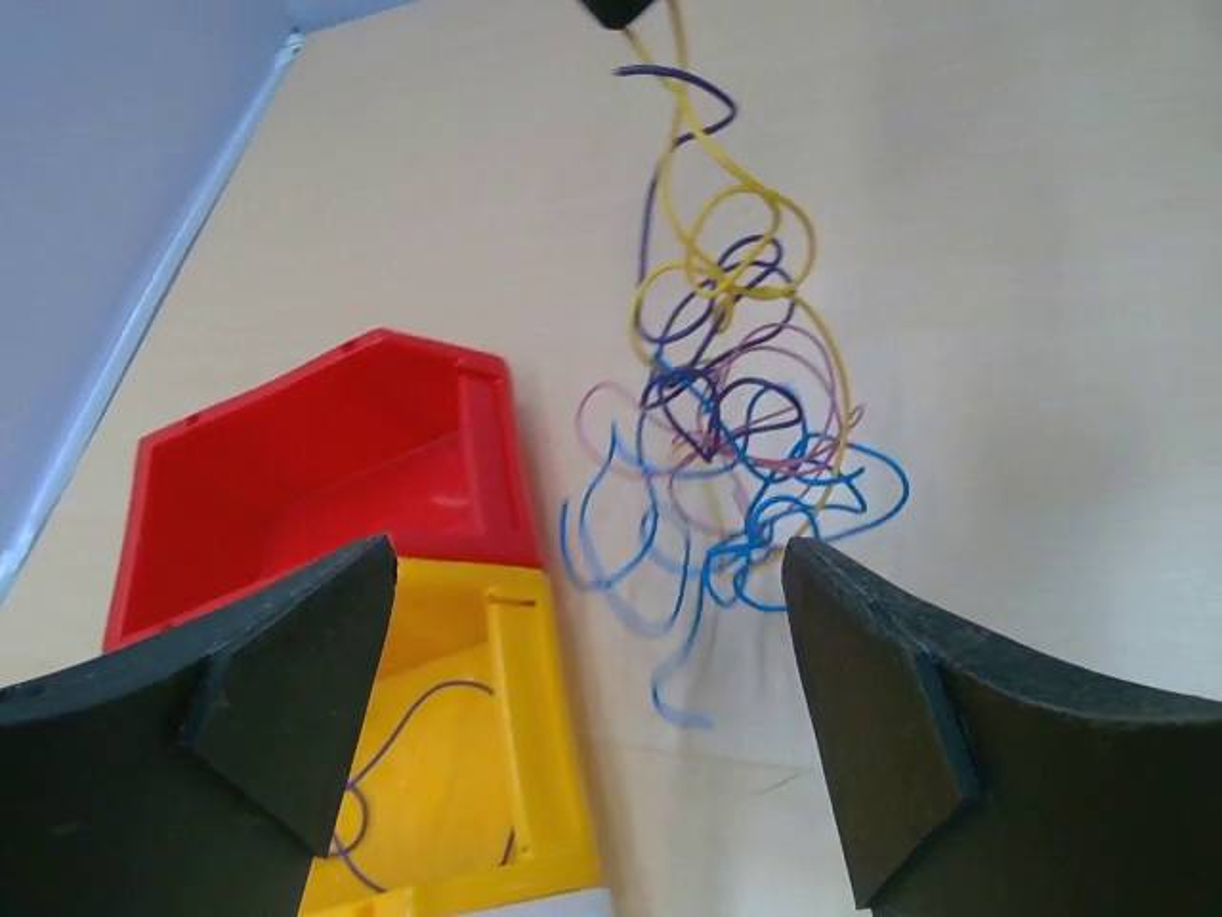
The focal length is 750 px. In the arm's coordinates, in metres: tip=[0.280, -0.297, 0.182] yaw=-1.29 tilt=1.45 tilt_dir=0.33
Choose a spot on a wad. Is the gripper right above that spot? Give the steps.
Wad: at (736, 430)
Going straight down, the gripper lands at: (763, 727)
Gap right in the picture ~ 0.002 m
Gap up in the picture ~ 0.132 m
Picture right, in the arm's axes = (cos(yaw), sin(yaw)) = (cos(-1.29), sin(-1.29)) = (0.277, -0.961)
Picture up, in the arm's axes = (-sin(yaw), cos(yaw)) = (0.961, 0.277)
Move = gap right * picture right + gap up * picture up = 0.002 * (0.277, -0.961) + 0.132 * (0.961, 0.277) = (0.127, 0.035) m
Goal = tip + move = (0.280, -0.297) + (0.127, 0.035) = (0.407, -0.262) m
Distance to move = sqrt(0.127**2 + 0.035**2) = 0.132 m
Lined up (within 0.02 m)? 0.132 >= 0.02, so no
